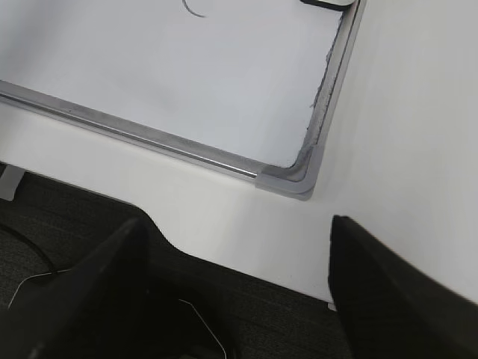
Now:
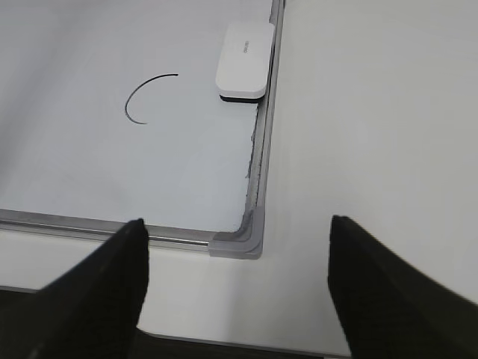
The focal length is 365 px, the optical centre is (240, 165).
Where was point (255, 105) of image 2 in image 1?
[339, 14]
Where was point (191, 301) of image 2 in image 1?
[229, 231]
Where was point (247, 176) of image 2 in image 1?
[312, 106]
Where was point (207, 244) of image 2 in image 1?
[254, 176]
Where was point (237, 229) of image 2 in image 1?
[289, 166]
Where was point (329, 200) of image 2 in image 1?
[403, 151]
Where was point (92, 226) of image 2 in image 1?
[135, 131]
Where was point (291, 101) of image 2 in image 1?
[385, 15]
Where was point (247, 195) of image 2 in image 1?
[308, 128]
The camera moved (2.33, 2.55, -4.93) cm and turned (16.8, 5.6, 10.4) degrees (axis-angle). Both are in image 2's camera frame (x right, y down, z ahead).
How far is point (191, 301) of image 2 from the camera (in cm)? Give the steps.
Match in image 1: (229, 231)
Lens distortion: small
With the camera's turn undone = (229, 231) rotated by (-16.8, -5.6, -10.4) degrees = (214, 356)
Parallax in y = 356 - 301 = 55 px
Pixels from centre = 356 - 165 = 191 px
Depth = (focal length * move down - pixels from centre * move ahead) / parallax = (365 * 2.55 - 191 * (-4.93)) / 55 = (930.75 - (-941.63)) / 55 = 1872.38 / 55 = 34.0 cm
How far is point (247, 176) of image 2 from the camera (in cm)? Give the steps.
Match in image 1: (312, 106)
Lens distortion: small
With the camera's turn undone = (312, 106) rotated by (-16.8, -5.6, -10.4) degrees = (273, 205)
Parallax in y = 205 - 176 = 29 px
Pixels from centre = 205 - 165 = 40 px
Depth = (focal length * move down - pixels from centre * move ahead) / parallax = (365 * 2.55 - 40 * (-4.93)) / 29 = (930.75 - (-197.2)) / 29 = 1127.95 / 29 = 38.9 cm
